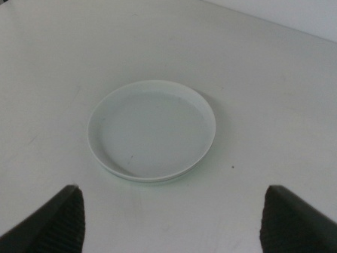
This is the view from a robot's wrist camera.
<question>Robot self-check: advance 300 millimetres in gripper direction; still short of the bowl at (152, 128)? Reply YES or NO.</question>
<answer>YES</answer>
<question>Would you say the bowl at (152, 128) is left or right of the gripper?</question>
<answer>left</answer>
